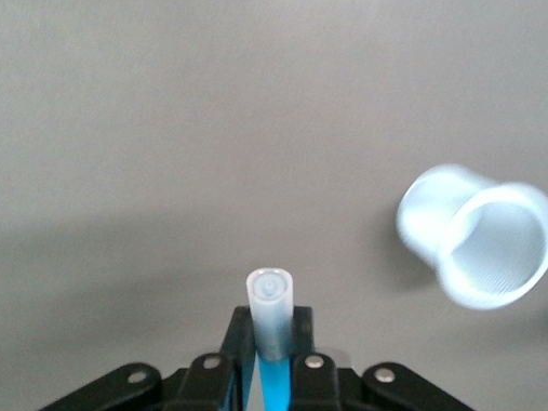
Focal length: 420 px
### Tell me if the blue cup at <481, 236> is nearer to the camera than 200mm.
no

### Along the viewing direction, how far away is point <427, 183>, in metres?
The camera is 0.375m from point <427, 183>.

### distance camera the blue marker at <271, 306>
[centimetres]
That's 14.1cm.

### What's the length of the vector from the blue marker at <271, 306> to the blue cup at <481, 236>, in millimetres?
Close to 306mm.

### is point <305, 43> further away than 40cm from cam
no

